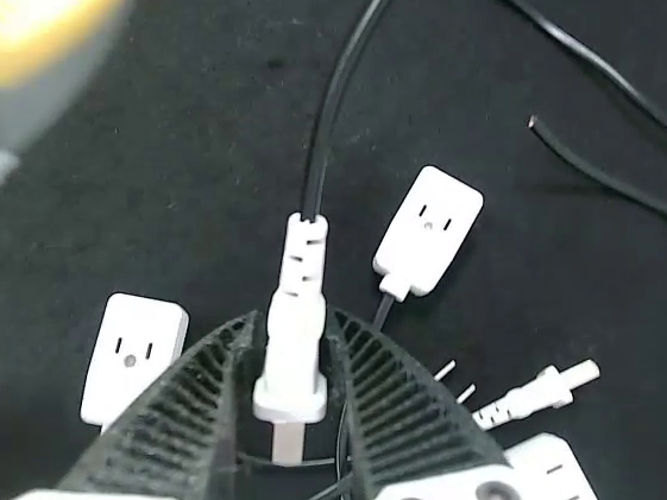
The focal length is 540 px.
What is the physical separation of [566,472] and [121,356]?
17.2 cm

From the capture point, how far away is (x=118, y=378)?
20.4 cm

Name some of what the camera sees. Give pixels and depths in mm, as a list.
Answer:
- table (133, 165): 247 mm
- plug (296, 286): 126 mm

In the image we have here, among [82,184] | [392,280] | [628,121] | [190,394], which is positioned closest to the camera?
[190,394]

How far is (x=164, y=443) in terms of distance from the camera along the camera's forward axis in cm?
8.7

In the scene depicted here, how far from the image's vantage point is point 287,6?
0.903 feet

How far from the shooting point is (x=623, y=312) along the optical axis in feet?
0.794

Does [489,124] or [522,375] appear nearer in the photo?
[522,375]

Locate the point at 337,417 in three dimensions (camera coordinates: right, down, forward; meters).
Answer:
(0.001, 0.069, 0.222)

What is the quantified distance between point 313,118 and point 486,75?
9.0 centimetres

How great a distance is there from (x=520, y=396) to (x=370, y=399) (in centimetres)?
13.8

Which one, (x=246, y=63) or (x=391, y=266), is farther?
(x=246, y=63)

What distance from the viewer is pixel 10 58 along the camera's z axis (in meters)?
0.084

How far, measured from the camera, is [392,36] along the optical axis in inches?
10.78

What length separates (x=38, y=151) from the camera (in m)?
0.247

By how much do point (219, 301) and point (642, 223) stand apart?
197 mm

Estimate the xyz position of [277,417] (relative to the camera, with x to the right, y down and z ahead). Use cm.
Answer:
(-1.2, 3.7, 11.8)

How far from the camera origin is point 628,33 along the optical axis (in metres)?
0.283
